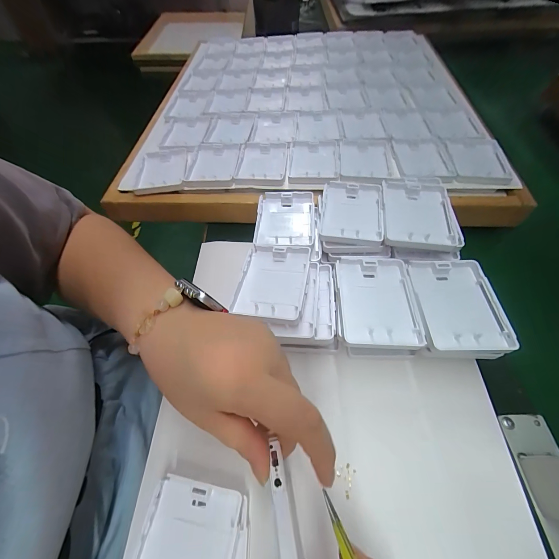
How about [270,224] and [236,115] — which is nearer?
[270,224]

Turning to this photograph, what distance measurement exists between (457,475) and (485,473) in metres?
0.021

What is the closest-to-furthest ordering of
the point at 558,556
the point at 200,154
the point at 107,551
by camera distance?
1. the point at 558,556
2. the point at 107,551
3. the point at 200,154

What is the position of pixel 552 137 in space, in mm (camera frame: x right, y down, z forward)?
(568, -296, 562)

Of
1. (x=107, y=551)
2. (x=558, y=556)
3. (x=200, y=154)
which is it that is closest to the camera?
(x=558, y=556)

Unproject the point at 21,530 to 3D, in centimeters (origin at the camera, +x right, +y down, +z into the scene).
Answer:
(-14.4, 14.0, 15.1)

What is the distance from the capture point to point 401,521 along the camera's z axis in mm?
215

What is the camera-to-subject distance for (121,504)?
252mm

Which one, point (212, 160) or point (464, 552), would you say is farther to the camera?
point (212, 160)

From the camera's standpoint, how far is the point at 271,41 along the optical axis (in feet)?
2.124

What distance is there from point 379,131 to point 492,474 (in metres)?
0.425

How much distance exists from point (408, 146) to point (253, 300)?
33.0 cm

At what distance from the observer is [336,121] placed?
433 millimetres

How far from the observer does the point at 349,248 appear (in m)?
0.289

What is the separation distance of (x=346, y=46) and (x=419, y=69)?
0.593 ft

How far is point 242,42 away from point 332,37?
8.74 inches

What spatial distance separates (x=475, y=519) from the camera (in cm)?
21.0

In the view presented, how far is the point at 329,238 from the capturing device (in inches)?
11.17

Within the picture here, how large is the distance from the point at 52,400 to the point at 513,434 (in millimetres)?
360

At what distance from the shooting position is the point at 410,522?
0.214 meters

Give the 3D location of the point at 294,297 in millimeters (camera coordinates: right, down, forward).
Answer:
(13, 16, 250)

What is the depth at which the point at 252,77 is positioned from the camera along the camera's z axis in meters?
0.563

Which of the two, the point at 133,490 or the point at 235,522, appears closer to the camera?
the point at 235,522
